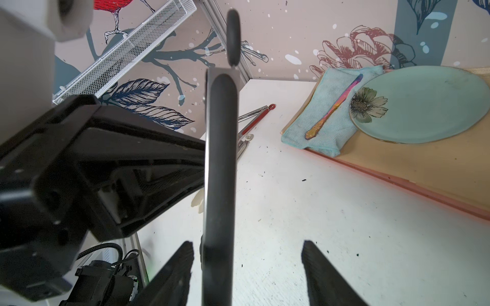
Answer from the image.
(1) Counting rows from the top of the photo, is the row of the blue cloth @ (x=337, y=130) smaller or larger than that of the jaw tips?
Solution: smaller
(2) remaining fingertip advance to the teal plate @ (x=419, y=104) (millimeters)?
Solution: 279
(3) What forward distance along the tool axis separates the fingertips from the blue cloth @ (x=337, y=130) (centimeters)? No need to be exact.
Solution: 31
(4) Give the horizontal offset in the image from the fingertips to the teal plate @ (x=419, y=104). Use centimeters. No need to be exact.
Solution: right 34
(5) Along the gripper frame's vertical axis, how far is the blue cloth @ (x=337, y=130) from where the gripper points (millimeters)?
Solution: down 47
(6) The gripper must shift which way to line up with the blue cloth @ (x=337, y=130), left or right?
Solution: right
